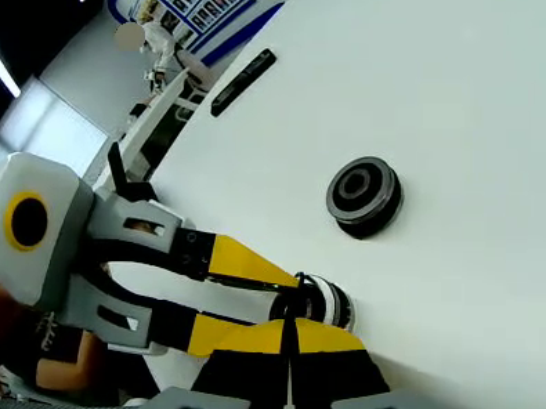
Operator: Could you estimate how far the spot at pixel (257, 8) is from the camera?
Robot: 230.7 centimeters
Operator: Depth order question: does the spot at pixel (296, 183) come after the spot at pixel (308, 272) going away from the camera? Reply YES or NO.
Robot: YES
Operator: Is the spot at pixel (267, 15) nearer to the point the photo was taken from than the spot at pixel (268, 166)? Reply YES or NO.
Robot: NO
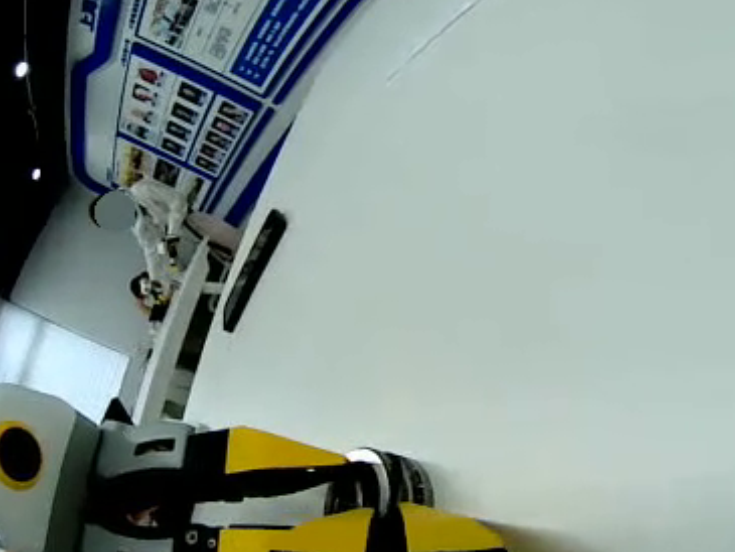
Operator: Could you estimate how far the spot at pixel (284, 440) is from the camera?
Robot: 14.5 centimeters
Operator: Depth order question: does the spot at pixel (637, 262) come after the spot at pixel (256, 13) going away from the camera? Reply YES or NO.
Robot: NO
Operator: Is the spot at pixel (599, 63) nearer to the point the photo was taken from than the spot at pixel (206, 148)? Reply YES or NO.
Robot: YES
